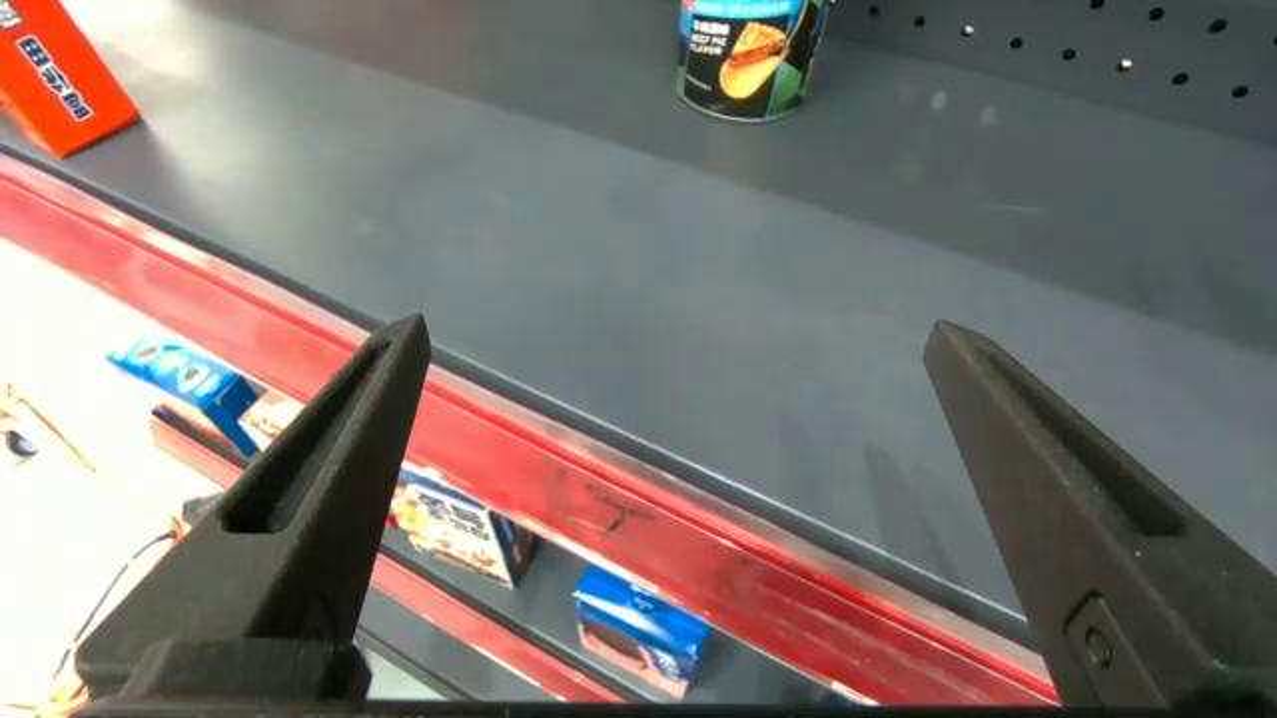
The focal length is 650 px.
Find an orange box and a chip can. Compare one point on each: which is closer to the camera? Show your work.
Orange box: pixel (64, 98), depth ≈ 29.3 cm
Chip can: pixel (747, 38), depth ≈ 32.3 cm
Depths: 29.3 < 32.3
Closer to the camera: orange box
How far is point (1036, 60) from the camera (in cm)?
38.9
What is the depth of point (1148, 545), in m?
0.075
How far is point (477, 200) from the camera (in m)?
0.298
